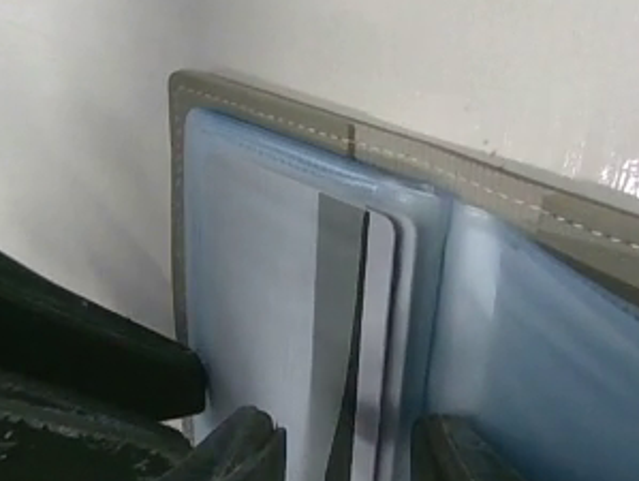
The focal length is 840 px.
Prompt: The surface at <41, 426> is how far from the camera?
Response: Maybe 15.6 cm.

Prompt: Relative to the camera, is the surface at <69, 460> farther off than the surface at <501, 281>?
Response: yes

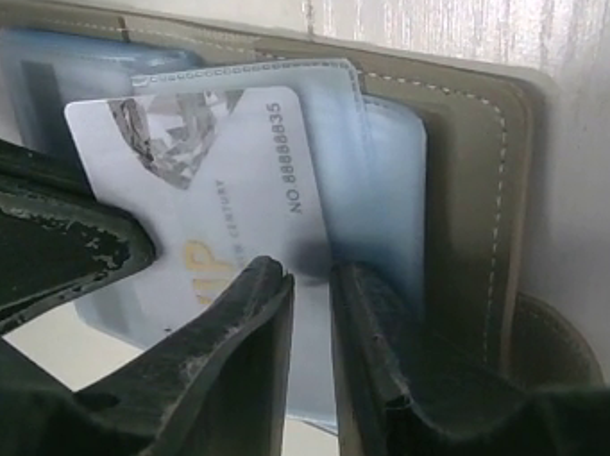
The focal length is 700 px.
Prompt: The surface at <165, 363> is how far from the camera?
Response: Maybe 8.7 cm.

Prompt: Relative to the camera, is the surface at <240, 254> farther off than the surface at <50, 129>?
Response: no

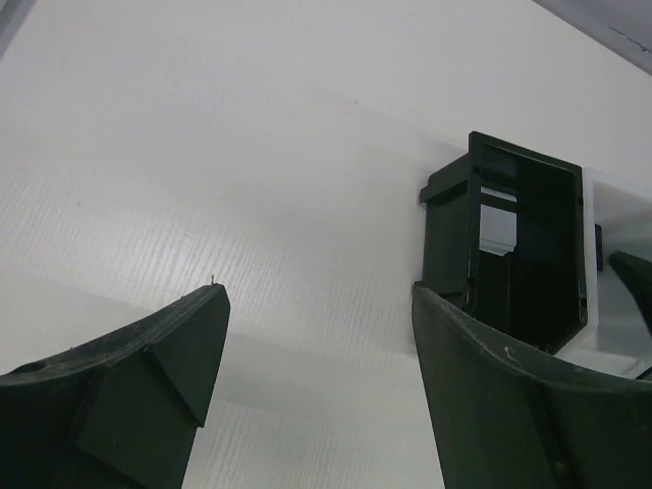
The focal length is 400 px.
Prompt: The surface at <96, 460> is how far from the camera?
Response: Maybe 7.0 cm.

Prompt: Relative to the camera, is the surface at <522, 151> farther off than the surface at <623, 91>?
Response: no

